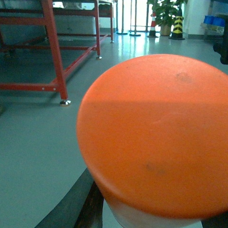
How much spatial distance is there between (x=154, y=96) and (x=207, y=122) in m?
0.021

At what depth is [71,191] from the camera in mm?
73

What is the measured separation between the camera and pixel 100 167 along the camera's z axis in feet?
0.202

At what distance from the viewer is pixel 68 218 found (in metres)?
0.062

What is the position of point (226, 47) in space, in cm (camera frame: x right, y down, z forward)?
(71.5, -42.7, 116.4)

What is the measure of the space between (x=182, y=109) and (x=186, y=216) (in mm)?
35

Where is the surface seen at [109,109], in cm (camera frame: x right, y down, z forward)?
(-0.2, -0.2, 7.1)

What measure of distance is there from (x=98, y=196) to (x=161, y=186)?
3.2 cm

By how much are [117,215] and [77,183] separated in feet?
0.066

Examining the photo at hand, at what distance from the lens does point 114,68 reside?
0.079 metres

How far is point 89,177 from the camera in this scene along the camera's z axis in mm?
77

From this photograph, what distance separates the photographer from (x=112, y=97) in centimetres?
7.3

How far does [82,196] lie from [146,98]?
0.043m

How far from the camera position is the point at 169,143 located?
0.063 meters

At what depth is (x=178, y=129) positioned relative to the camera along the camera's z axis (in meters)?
0.065

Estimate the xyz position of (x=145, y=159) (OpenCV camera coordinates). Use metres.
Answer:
(0.010, 0.015, 0.061)

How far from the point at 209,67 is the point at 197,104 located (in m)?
0.016

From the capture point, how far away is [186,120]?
0.218 feet
